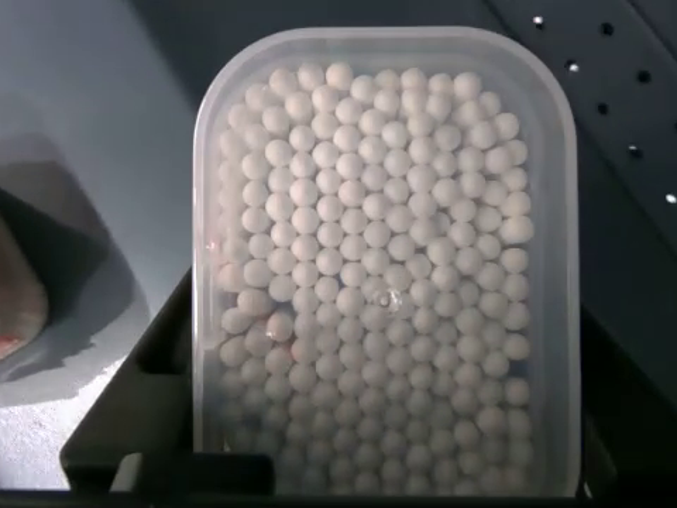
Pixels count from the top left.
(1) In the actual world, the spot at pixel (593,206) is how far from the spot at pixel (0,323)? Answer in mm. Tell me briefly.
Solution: The distance is about 239 mm.
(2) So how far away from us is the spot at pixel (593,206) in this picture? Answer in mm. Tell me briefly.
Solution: Close to 210 mm.
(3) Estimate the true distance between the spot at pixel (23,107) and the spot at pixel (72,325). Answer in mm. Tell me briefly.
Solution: About 102 mm.
